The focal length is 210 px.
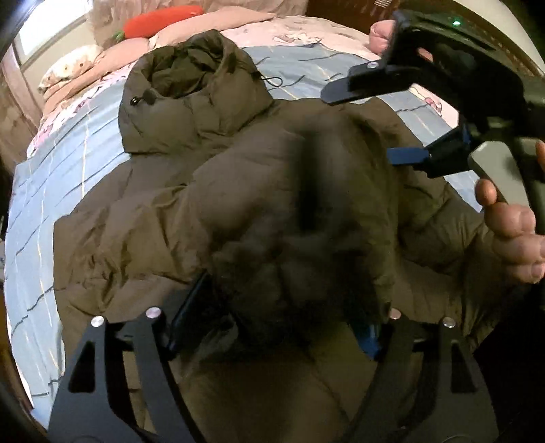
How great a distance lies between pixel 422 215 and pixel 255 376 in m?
0.267

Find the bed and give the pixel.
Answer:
[44,177]

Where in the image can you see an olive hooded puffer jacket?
(163, 218)

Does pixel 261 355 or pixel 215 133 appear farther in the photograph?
pixel 215 133

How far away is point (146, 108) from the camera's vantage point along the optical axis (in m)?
0.251

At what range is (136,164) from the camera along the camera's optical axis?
0.268 m

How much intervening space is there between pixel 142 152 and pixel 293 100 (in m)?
0.303

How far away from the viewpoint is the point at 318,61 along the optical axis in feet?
1.624

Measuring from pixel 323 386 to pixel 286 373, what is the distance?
0.122 feet

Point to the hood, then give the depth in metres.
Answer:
(191, 89), 0.348 metres

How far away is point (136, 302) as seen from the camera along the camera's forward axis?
0.454 feet

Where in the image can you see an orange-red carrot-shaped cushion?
(159, 20)

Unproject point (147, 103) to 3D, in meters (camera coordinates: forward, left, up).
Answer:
(0.252, 0.199, 0.181)

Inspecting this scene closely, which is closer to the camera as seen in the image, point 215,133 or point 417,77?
point 417,77

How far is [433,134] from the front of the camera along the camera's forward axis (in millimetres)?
384

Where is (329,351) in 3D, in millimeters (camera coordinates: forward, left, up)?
(160, -53, -124)

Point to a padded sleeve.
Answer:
(306,238)

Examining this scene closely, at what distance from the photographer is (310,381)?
0.144 metres

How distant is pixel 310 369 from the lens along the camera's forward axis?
15.1 centimetres

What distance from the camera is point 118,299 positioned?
136 millimetres

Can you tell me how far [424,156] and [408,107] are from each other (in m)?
0.437

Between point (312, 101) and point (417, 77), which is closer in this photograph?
point (417, 77)
